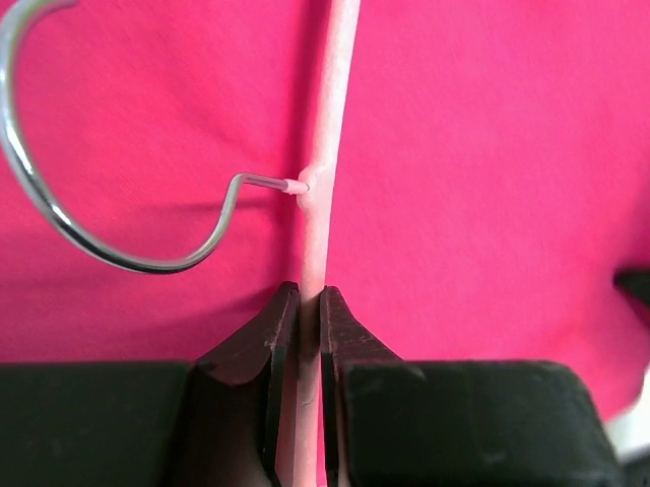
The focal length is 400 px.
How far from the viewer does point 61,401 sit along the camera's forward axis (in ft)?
0.104

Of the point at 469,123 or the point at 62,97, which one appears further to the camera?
the point at 469,123

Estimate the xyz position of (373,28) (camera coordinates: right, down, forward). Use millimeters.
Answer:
(16, -78, 139)

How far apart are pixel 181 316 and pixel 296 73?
3.56 inches

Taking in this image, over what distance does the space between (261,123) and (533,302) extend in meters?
0.175

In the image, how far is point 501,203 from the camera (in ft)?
0.623

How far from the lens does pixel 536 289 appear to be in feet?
0.707

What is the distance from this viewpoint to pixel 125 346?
130 mm

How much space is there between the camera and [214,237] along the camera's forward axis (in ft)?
0.424

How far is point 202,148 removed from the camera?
0.413ft

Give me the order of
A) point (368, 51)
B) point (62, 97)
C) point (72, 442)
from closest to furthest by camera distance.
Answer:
point (72, 442), point (62, 97), point (368, 51)

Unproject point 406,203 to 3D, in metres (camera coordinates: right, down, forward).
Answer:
(0.032, -0.019, 0.163)

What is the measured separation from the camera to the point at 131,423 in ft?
0.101

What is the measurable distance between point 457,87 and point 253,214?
9.9 cm

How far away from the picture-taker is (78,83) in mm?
108

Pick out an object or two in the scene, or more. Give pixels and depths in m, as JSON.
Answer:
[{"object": "cloth", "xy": [489, 161], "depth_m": 0.180}, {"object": "metal hook", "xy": [62, 218], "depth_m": 0.110}]

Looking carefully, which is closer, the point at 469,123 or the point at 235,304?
the point at 235,304

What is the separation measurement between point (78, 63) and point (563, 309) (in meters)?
0.253
